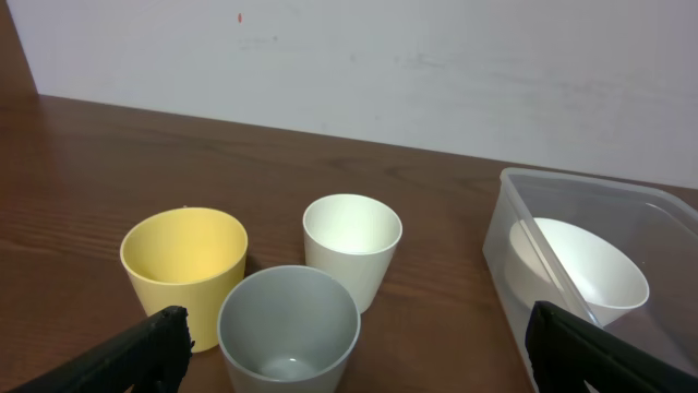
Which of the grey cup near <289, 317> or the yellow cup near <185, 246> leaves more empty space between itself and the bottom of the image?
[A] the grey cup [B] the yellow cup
B
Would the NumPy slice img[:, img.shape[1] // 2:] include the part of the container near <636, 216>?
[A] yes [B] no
A
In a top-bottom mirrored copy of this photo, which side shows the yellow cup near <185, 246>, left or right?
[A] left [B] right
A
